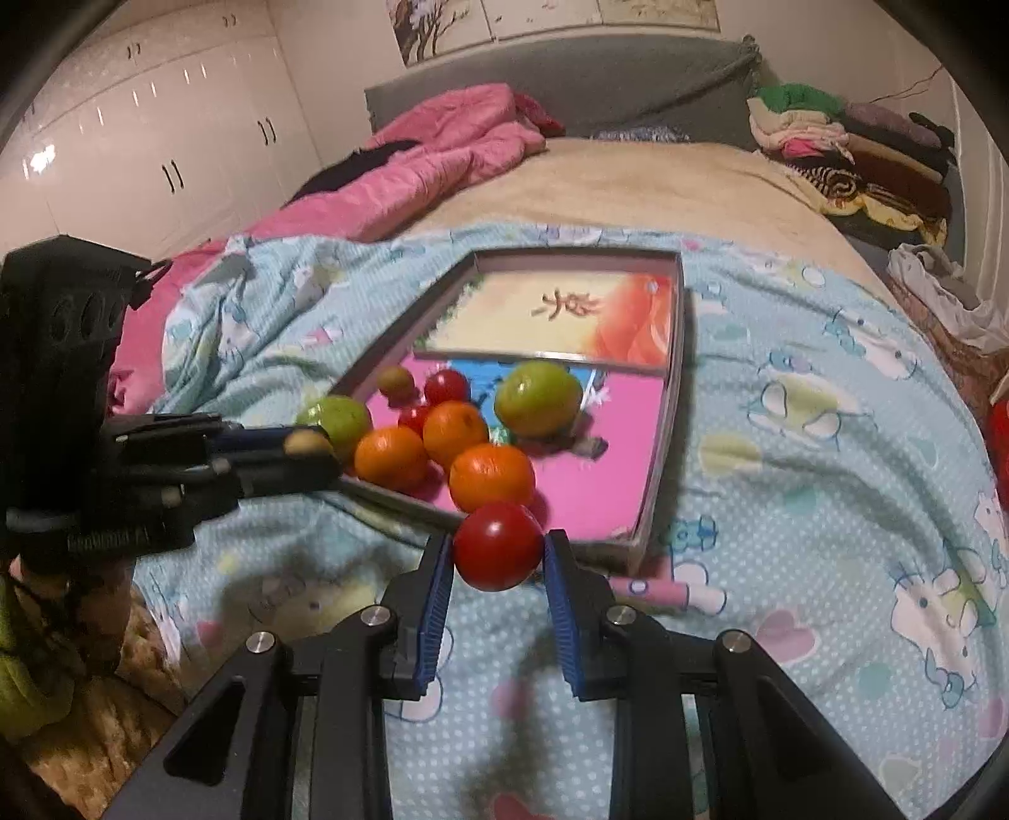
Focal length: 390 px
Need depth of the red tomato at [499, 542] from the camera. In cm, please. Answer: From where the picture was taken, the red tomato at [499, 542] is about 11.1 centimetres away.
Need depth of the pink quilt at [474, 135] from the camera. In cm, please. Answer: From where the picture was taken, the pink quilt at [474, 135] is about 114.2 centimetres away.
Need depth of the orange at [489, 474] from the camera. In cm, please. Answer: From where the picture was taken, the orange at [489, 474] is about 17.0 centimetres away.
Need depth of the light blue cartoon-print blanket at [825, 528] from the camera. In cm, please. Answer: From where the picture was taken, the light blue cartoon-print blanket at [825, 528] is about 14.5 centimetres away.
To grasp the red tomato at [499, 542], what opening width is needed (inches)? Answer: The red tomato at [499, 542] is approximately 1.1 inches in width.
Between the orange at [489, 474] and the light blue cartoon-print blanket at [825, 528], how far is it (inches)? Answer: The 3D distance between the light blue cartoon-print blanket at [825, 528] and the orange at [489, 474] comes to 7.0 inches.
